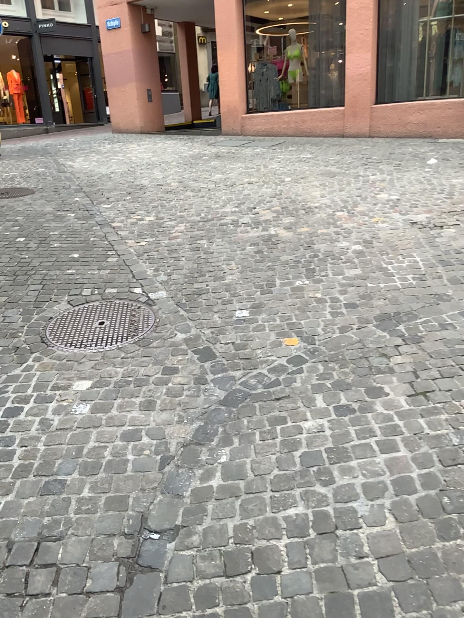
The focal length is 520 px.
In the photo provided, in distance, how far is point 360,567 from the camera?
63.1 inches

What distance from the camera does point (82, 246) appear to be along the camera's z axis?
4730mm

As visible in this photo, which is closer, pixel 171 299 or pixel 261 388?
pixel 261 388

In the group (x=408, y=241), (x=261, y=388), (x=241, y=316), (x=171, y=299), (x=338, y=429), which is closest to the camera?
(x=338, y=429)

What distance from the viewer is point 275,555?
168cm

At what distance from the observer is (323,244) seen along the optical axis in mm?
4387

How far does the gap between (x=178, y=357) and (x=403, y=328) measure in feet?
4.28

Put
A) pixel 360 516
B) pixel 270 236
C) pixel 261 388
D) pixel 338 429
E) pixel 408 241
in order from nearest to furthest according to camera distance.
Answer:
pixel 360 516
pixel 338 429
pixel 261 388
pixel 408 241
pixel 270 236

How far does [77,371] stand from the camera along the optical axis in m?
2.82

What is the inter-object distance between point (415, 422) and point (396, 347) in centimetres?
70

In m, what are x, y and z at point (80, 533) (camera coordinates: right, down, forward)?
(-0.54, 0.82, 1.83)

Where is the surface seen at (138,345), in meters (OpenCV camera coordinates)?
(-0.56, 0.26, 3.08)

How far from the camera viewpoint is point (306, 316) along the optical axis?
3.26 metres

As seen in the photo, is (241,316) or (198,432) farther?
(241,316)

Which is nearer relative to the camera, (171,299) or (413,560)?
(413,560)

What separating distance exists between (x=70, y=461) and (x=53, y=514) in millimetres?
286

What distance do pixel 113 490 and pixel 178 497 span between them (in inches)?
10.5

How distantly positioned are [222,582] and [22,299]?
2704 mm

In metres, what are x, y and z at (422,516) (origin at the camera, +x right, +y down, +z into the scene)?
(0.64, 0.72, 1.73)

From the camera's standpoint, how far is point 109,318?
3422 mm

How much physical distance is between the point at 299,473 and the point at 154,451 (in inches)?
25.2

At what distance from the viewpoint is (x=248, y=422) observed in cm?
234

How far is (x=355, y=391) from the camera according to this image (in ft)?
8.01
